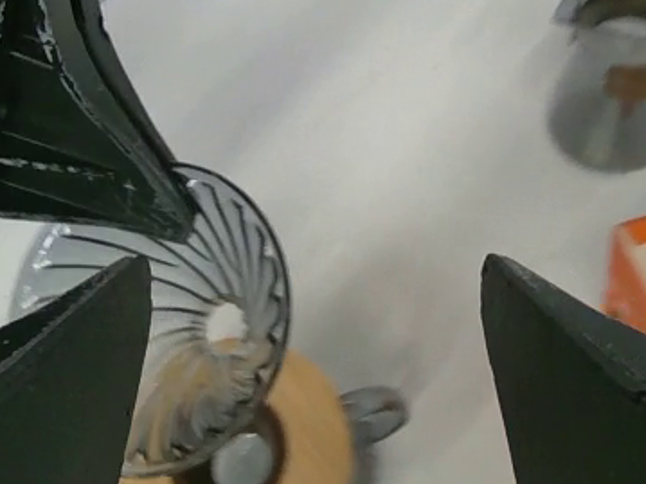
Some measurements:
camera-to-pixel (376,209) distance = 51.4 cm
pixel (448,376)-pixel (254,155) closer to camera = Pixel (448,376)
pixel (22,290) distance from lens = 26.6 cm
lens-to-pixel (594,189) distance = 48.2 cm
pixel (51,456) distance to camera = 9.7 cm
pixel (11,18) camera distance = 20.1 cm
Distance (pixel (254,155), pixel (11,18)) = 36.3 cm
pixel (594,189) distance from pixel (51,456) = 45.0 cm
